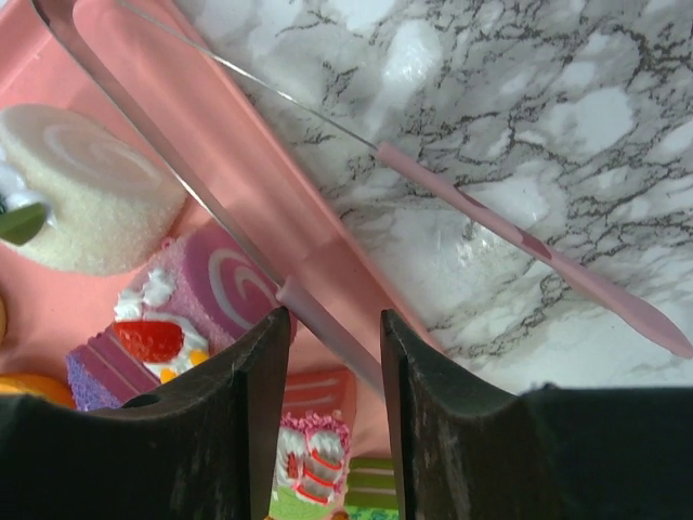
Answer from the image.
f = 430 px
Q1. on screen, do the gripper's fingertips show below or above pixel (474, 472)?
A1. The gripper's fingertips appear above pixel (474, 472) in the image.

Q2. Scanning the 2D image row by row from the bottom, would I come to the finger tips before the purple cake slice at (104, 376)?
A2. No.

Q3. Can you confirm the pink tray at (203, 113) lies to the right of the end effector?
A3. no

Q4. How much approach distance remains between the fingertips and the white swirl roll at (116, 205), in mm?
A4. Still 18 mm.

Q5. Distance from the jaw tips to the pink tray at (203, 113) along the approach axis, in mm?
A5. Still 66 mm.

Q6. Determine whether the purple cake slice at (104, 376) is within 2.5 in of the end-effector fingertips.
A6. no

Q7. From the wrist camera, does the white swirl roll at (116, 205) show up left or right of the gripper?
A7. It's left for the white swirl roll at (116, 205).

